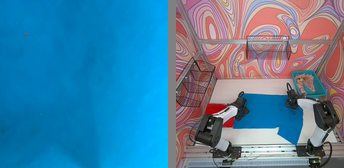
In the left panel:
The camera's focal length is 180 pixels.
**Next, the distance between the point at (63, 123) and the point at (167, 60). In millimetres, please.**
Close to 63 millimetres.

**Say whether the point at (19, 155) is located less than 40 millimetres from the camera that shot this. Answer yes or no.**
no

**Does the point at (126, 51) sit beyond the 250 millimetres mark from the camera? Answer yes or no.**
no

**The point at (165, 65) is how far from the camera? In millimetres, please.**
Close to 114 millimetres.

